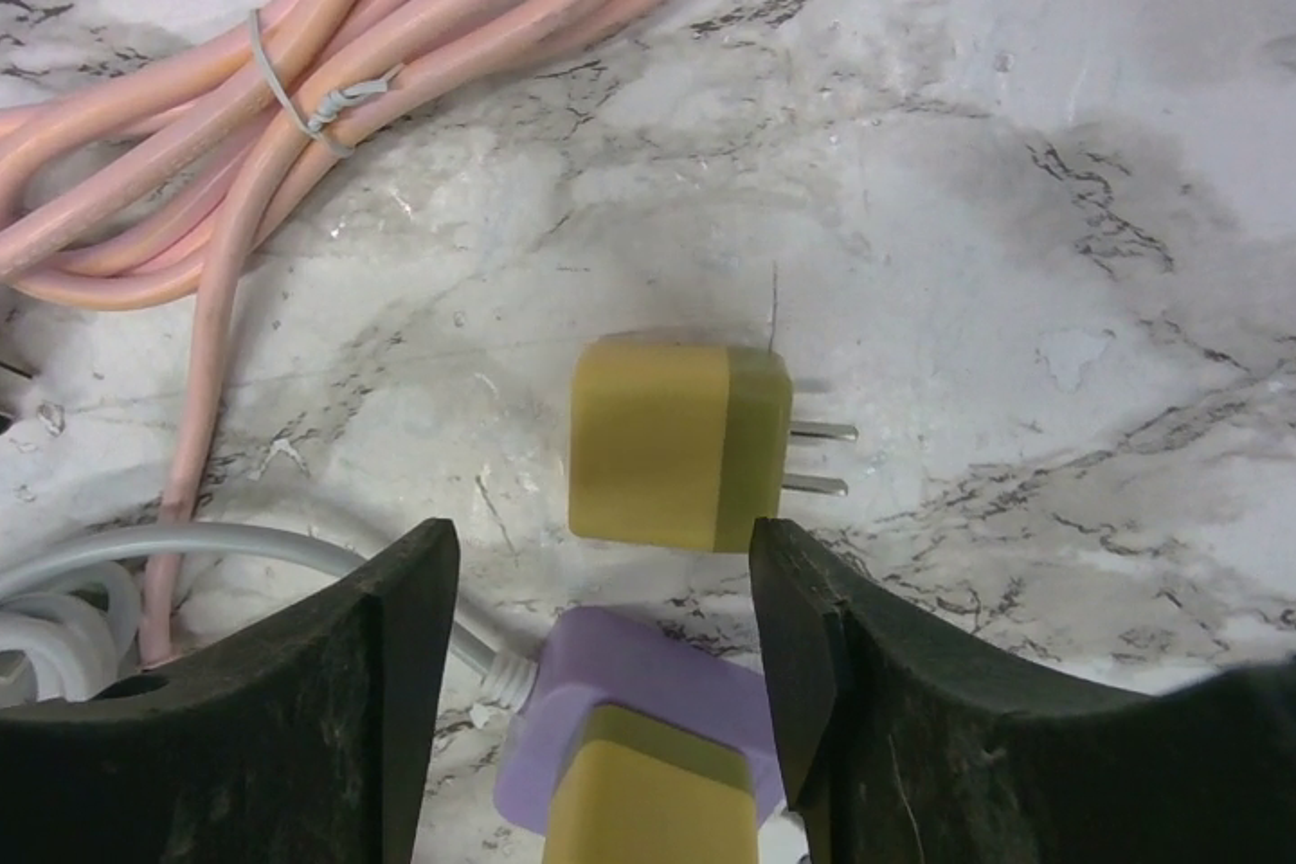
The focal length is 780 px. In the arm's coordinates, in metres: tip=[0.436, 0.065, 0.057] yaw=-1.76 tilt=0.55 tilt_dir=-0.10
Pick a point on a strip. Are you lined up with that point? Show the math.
Strip: pixel (638, 692)
Going straight down, the gripper lands at: (613, 501)
Gap right in the image: about 0.005 m
Gap up in the image: about -0.050 m
Image right, in the arm's axes = (cos(yaw), sin(yaw)) = (cos(-1.76), sin(-1.76)) = (-0.188, -0.982)
Image up, in the arm's axes = (-sin(yaw), cos(yaw)) = (0.982, -0.188)
Move = gap right * image right + gap up * image up = 0.005 * (-0.188, -0.982) + (-0.050) * (0.982, -0.188) = (-0.050, 0.004) m
Target = tip + move = (0.436, 0.065) + (-0.050, 0.004) = (0.386, 0.069) m
Length of the move = sqrt((-0.050)^2 + 0.004^2) = 0.050 m
Lined up (within 0.02 m)? 0.050 >= 0.02, so no
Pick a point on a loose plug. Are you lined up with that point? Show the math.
Loose plug: pixel (681, 445)
Going straight down, the gripper lands at: (613, 501)
Gap right in the image: about 0.015 m
Gap up in the image: about 0.013 m
Image right, in the arm's axes = (cos(yaw), sin(yaw)) = (cos(-1.76), sin(-1.76)) = (-0.188, -0.982)
Image up, in the arm's axes = (-sin(yaw), cos(yaw)) = (0.982, -0.188)
Move = gap right * image right + gap up * image up = 0.015 * (-0.188, -0.982) + 0.013 * (0.982, -0.188) = (0.010, -0.017) m
Target = tip + move = (0.436, 0.065) + (0.010, -0.017) = (0.446, 0.048) m
Length of the move = sqrt(0.010^2 + (-0.017)^2) = 0.01972 m
Lined up (within 0.02 m)? 0.01972 < 0.02, so yes
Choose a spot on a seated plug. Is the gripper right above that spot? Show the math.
Seated plug: pixel (652, 816)
Going straight down, the gripper lands at: (613, 501)
Gap right in the image: about 0.010 m
Gap up in the image: about -0.055 m
Image right, in the arm's axes = (cos(yaw), sin(yaw)) = (cos(-1.76), sin(-1.76)) = (-0.188, -0.982)
Image up, in the arm's axes = (-sin(yaw), cos(yaw)) = (0.982, -0.188)
Move = gap right * image right + gap up * image up = 0.010 * (-0.188, -0.982) + (-0.055) * (0.982, -0.188) = (-0.056, 0.001) m
Target = tip + move = (0.436, 0.065) + (-0.056, 0.001) = (0.380, 0.066) m
Length of the move = sqrt((-0.056)^2 + 0.001^2) = 0.056 m
Lined up (within 0.02 m)? 0.056 >= 0.02, so no
